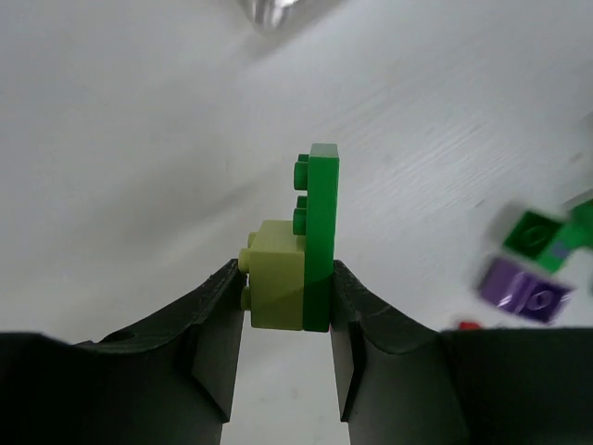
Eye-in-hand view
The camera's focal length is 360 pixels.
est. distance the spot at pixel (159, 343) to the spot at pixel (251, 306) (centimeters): 6
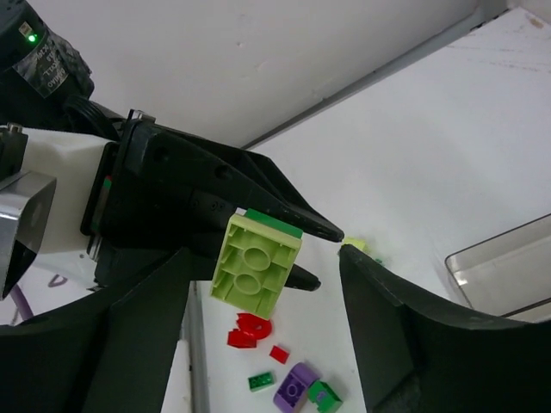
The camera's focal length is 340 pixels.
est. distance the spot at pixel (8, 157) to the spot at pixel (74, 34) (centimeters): 54
